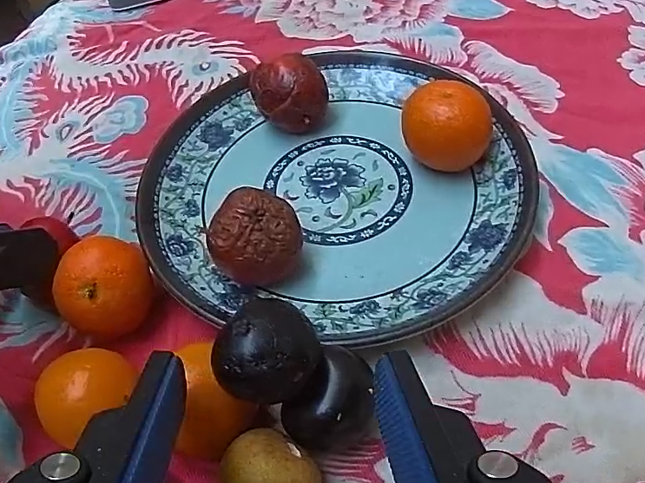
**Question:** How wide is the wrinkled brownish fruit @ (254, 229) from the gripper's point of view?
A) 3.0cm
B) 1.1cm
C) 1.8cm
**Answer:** A

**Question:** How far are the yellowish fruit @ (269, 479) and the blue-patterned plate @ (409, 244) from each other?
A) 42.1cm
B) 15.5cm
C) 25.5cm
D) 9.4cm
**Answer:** D

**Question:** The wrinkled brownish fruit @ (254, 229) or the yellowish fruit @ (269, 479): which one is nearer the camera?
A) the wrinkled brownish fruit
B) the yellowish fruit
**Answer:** B

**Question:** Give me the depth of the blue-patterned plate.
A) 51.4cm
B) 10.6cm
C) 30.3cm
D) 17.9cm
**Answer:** D

